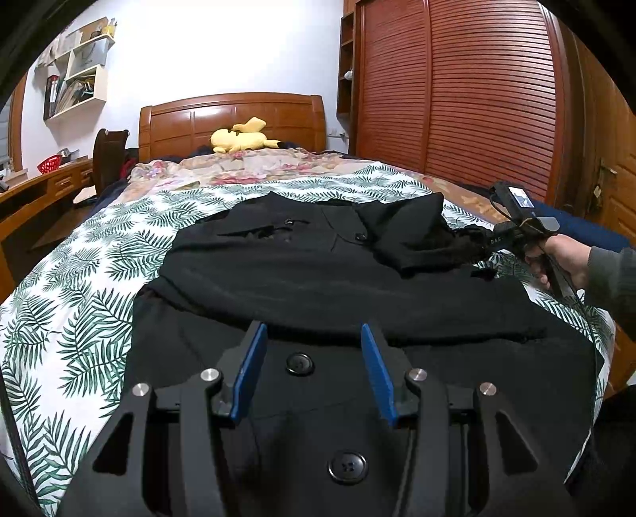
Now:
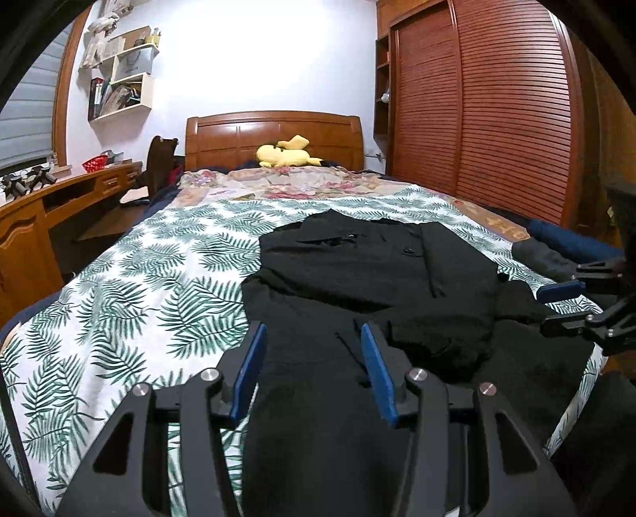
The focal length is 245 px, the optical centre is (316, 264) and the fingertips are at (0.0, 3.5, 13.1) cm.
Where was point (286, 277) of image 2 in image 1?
[179, 288]
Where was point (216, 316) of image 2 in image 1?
[106, 342]
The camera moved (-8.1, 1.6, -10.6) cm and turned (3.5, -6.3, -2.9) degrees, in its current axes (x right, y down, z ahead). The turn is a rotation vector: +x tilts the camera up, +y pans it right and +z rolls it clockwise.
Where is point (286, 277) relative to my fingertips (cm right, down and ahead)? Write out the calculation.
Match in image 1: (179, 288)
Lens distortion: too large to triangulate
Depth by eye ~ 36.1 cm
Right of the camera = (x - centre x) * depth / focal length = (286 - 316) * 36.1 / 245 = -4.4 cm
Down from the camera = (y - centre y) * depth / focal length = (277 - 264) * 36.1 / 245 = 1.9 cm
Offset = (right, down, depth) - fingertips = (-4.4, 1.9, 36.1) - (0.0, 3.5, 13.1) = (-4.4, -1.6, 23.0) cm
Would closing now pinch that exact spot? no
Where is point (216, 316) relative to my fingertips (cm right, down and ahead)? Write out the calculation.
Match in image 1: (106, 342)
Lens distortion: too large to triangulate
Depth by eye ~ 31.3 cm
Right of the camera ~ -13.8 cm
Down from the camera ~ 7.2 cm
Offset = (right, down, depth) - fingertips = (-13.8, 7.2, 31.3) - (0.0, 3.5, 13.1) = (-13.8, 3.7, 18.2) cm
Would closing now pinch that exact spot? no
